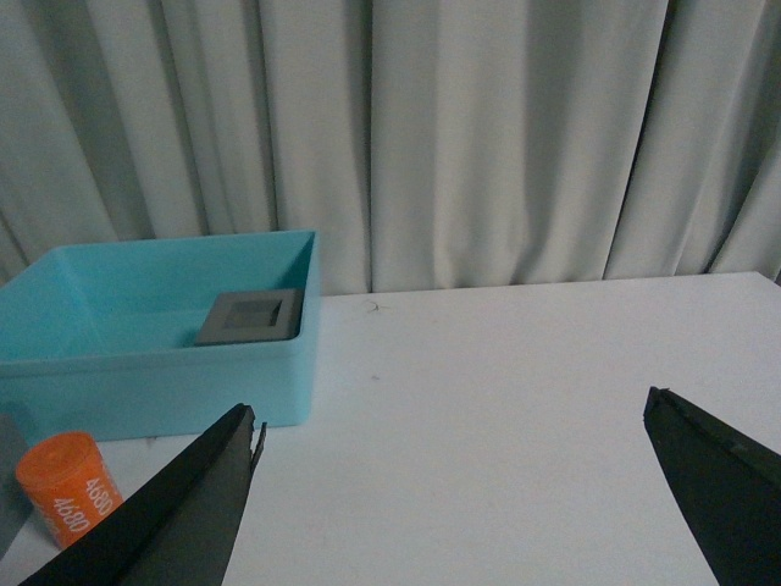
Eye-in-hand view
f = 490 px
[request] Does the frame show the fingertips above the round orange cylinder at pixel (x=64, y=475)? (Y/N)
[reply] Y
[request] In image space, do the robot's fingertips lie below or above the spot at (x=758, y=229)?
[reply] below
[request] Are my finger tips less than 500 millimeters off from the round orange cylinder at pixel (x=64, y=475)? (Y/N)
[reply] Y
